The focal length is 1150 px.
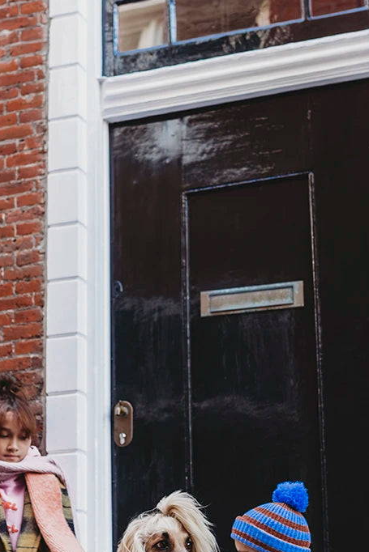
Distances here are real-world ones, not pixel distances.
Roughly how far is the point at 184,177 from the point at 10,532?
2206mm

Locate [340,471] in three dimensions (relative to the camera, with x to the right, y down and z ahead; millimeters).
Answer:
(717, 903, 5300)

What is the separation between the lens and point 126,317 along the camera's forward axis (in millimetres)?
5964

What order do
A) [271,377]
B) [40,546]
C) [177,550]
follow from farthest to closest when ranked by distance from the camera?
[271,377] > [40,546] > [177,550]

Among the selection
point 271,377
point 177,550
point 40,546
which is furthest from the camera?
point 271,377

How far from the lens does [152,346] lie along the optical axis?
585cm

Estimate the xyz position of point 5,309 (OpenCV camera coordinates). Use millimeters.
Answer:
(-944, 178, 6051)

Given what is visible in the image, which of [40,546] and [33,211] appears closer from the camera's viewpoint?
[40,546]

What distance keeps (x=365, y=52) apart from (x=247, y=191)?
893 millimetres

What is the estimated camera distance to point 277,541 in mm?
3832

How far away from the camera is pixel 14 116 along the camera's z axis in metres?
6.38

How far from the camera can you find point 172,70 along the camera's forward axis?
623cm

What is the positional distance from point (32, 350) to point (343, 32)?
89.2 inches

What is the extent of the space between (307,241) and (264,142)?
0.60 metres

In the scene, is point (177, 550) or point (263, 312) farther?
point (263, 312)

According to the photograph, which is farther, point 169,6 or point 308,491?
point 169,6

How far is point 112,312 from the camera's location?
6007 mm

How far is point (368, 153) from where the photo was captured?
18.8ft

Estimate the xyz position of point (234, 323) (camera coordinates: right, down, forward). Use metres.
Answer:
(0.25, 0.24, 5.71)

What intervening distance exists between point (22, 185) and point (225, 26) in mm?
1391

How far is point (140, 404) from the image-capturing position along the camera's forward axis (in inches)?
228

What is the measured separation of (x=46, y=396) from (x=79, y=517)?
65 centimetres

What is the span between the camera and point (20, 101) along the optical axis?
6.40 metres
